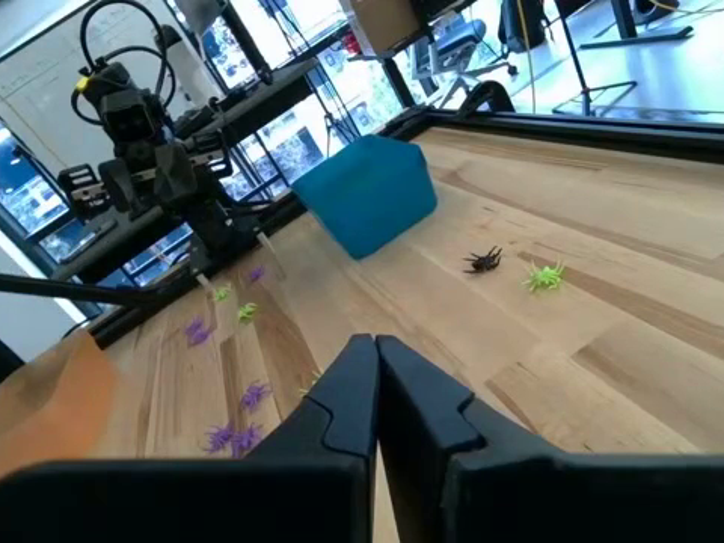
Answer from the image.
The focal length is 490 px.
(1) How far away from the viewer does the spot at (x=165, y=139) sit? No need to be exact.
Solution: It's roughly 22 in from the lens.
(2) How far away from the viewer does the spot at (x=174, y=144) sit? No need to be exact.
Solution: It's roughly 21 in from the lens.
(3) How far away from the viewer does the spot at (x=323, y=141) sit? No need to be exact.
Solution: It's roughly 139 in from the lens.
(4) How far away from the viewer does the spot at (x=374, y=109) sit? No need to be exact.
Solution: It's roughly 140 in from the lens.
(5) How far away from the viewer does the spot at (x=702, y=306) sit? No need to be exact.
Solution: It's roughly 11 in from the lens.
